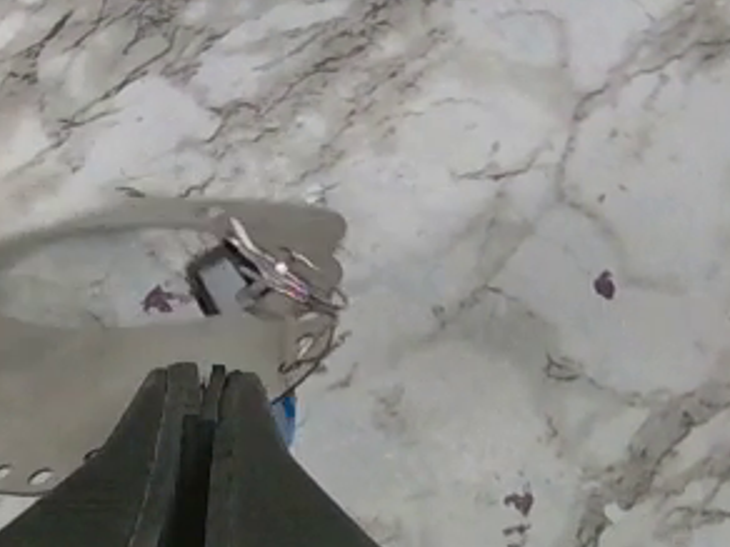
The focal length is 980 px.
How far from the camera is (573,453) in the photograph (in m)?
0.337

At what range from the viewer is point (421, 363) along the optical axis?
326 millimetres

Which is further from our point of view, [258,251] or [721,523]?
[721,523]

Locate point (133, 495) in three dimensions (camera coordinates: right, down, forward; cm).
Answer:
(-2.2, 2.1, 9.1)

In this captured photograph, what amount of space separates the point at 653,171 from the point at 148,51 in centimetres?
17.9

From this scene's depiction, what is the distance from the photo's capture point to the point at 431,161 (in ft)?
1.094

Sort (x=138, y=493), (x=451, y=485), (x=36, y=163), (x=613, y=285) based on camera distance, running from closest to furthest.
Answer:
(x=138, y=493), (x=36, y=163), (x=451, y=485), (x=613, y=285)

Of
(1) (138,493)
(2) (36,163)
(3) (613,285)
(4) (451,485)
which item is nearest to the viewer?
(1) (138,493)

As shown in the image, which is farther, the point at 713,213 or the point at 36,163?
the point at 713,213

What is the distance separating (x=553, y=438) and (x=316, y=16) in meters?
0.162

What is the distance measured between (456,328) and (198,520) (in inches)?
9.61

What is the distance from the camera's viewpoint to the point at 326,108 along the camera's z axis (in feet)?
1.067

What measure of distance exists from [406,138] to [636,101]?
0.086 meters

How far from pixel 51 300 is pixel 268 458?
8.29 inches

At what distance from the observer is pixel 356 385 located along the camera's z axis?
31.9 centimetres

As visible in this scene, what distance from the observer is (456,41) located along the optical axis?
34.0 centimetres

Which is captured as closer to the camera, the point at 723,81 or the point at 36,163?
the point at 36,163

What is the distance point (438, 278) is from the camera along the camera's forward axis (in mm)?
330

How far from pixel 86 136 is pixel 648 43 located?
0.657ft

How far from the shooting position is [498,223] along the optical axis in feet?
1.108

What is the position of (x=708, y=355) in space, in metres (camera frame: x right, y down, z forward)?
(0.118, 0.029, 0.354)

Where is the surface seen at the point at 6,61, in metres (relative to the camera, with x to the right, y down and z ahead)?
(-0.113, -0.067, 0.299)

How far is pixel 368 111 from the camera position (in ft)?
1.081
